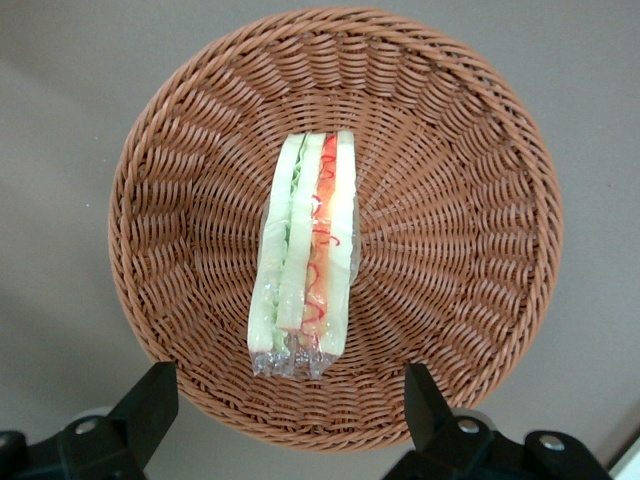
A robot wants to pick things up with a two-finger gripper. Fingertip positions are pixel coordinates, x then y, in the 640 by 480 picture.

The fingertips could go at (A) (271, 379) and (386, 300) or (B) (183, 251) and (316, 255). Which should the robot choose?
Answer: A

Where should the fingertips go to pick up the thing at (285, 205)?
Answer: [[238, 287], [374, 284]]

